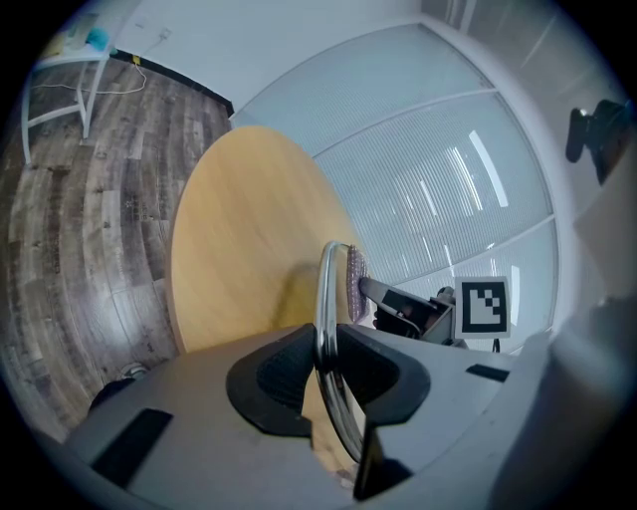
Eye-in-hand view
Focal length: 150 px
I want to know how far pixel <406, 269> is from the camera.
Roughly 922 millimeters.
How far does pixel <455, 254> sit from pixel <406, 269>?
~350 millimeters
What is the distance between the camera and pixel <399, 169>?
Maybe 827 millimeters.
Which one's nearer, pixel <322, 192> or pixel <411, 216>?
It looks like pixel <322, 192> is nearer.
